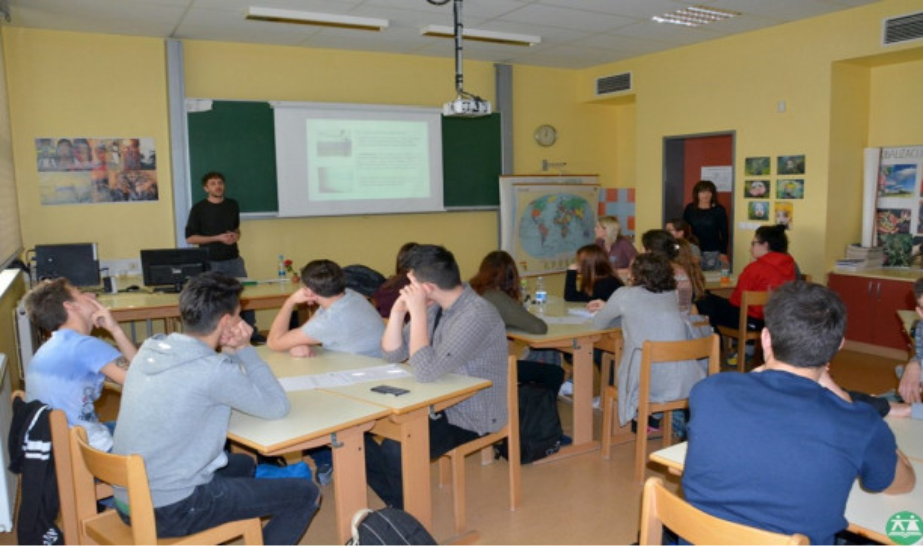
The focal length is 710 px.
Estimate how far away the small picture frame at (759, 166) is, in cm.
729.3
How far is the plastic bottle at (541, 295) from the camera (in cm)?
527.7
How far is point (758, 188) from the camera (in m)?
7.316
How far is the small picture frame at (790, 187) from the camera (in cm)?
702.3
